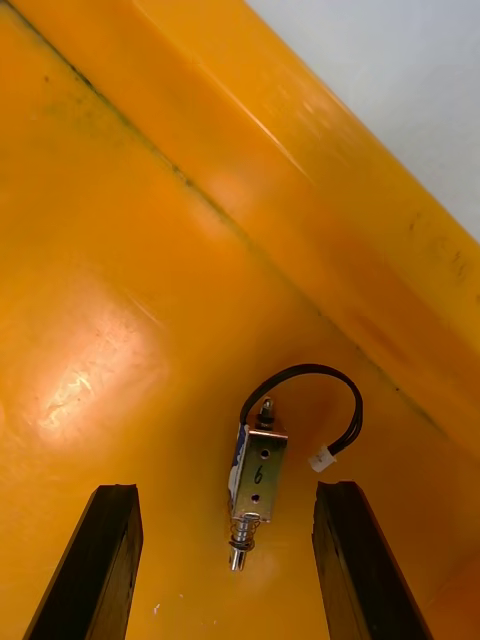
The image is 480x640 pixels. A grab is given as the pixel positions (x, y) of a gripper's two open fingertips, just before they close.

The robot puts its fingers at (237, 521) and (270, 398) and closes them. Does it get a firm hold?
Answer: No

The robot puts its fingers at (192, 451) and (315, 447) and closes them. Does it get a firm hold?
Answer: Yes

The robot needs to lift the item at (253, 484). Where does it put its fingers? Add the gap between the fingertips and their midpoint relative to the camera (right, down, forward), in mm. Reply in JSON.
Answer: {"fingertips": [[196, 471], [300, 492]], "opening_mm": 38, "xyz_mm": [6, 60, 138]}

